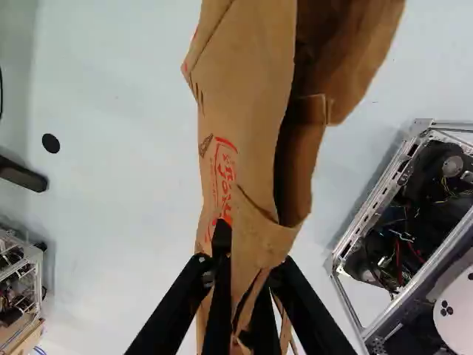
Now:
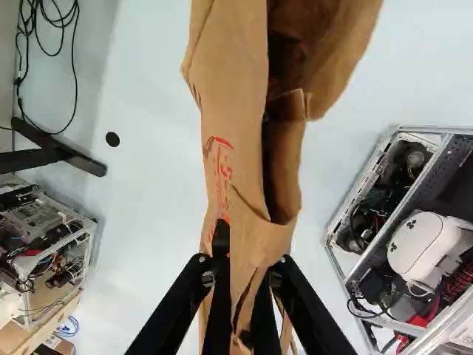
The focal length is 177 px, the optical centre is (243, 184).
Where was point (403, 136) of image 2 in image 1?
[434, 135]
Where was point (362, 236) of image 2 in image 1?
[379, 264]
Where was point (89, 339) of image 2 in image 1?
out of view
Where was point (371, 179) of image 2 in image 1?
[390, 191]
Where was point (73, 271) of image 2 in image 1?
[23, 306]
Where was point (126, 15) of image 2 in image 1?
out of view
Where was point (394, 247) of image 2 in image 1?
[448, 310]
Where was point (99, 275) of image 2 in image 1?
[59, 305]
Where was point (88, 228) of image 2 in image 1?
[31, 257]
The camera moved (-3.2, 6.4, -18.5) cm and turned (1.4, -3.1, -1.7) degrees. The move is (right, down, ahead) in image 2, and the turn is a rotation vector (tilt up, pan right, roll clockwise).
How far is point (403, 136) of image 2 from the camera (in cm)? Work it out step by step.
In image 1: (434, 135)
Lens distortion: too large to triangulate
Estimated depth ≈ 60.0 cm
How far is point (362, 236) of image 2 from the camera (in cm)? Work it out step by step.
In image 1: (379, 264)
Lens distortion: small
Without the rotation = (379, 264) rotated by (-1.4, 3.1, 1.7) degrees = (394, 277)
Disparity in y = 277 - 236 = 41 px
Pixels from centre = 277 - 184 = 93 px
Depth = (focal length · move down - pixels from centre · move ahead) / disparity = (177 · 6.4 - 93 · (-18.5)) / 41 = (1132.8 - (-1720.5)) / 41 = 2853.3 / 41 = 69.6 cm
